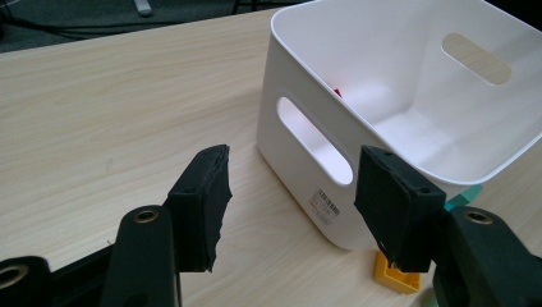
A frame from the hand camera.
I'd like to know which is nearer the camera: the spot at 344,44 or the yellow brick at pixel 395,279.

Between the spot at 344,44 and the yellow brick at pixel 395,279, the one more in the foreground is the yellow brick at pixel 395,279.

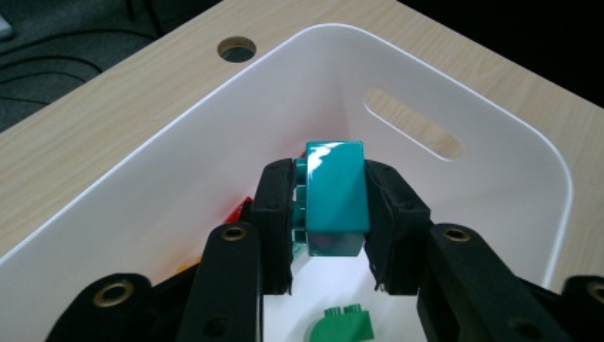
I'd like to know which is nearer the camera: the spot at 398,17 or the spot at 146,16.

Between the spot at 398,17 and the spot at 146,16, the one more in the foreground is the spot at 398,17.

